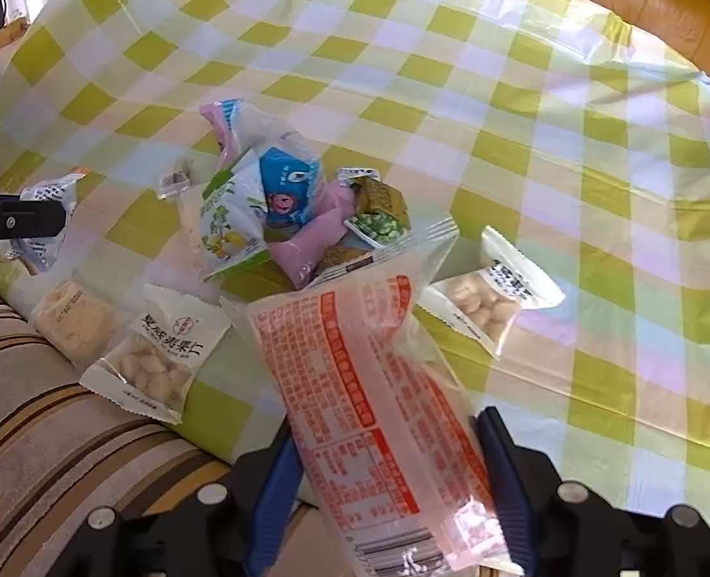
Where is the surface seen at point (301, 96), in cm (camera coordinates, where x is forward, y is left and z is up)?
(37.9, 5.9, 20.0)

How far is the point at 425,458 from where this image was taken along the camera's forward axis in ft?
0.29

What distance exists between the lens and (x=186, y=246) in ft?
0.83

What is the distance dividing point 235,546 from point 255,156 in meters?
0.19

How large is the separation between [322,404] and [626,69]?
1.924 feet

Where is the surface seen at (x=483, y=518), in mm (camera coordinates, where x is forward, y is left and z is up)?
(84, -32, -58)

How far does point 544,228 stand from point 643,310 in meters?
0.11

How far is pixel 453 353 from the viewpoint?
0.22 metres

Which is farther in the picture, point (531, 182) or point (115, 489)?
point (531, 182)

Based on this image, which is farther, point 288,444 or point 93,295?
point 93,295

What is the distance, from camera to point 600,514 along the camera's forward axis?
58 mm

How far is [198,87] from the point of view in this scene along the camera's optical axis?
38.6 cm

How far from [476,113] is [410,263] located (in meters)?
0.35

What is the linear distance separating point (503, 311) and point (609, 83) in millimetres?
408

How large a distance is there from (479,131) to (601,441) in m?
0.31

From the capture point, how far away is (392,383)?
3.69 inches

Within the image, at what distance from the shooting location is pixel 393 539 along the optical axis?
3.32 inches

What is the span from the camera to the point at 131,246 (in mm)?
250

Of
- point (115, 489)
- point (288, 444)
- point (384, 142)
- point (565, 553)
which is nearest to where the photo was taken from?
point (565, 553)

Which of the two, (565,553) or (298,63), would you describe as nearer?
(565,553)

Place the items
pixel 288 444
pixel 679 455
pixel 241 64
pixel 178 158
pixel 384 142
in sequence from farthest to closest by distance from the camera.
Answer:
pixel 241 64
pixel 384 142
pixel 178 158
pixel 679 455
pixel 288 444

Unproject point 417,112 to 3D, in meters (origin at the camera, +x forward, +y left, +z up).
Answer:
(0.379, -0.061, 0.183)

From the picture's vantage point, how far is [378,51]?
0.44 meters
